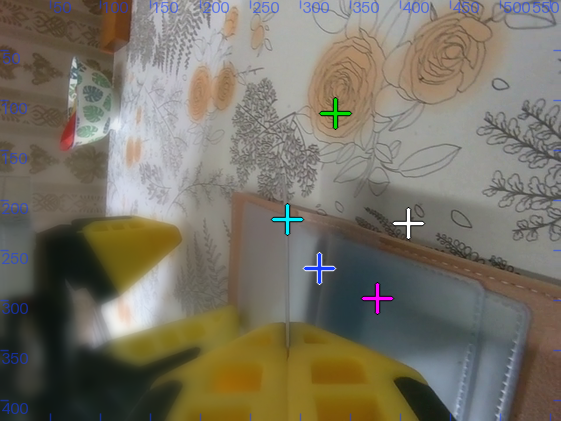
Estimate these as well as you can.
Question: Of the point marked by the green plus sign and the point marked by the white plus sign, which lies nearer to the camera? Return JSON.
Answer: {"answer": "point marked by the white plus sign"}

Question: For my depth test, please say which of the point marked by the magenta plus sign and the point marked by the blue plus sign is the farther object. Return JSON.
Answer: {"answer": "point marked by the blue plus sign"}

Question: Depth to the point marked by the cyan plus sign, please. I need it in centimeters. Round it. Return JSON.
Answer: {"answer_cm": 14}

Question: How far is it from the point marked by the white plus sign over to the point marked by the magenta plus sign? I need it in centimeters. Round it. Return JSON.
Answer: {"answer_cm": 3}

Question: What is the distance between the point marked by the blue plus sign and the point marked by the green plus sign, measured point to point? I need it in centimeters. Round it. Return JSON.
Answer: {"answer_cm": 6}

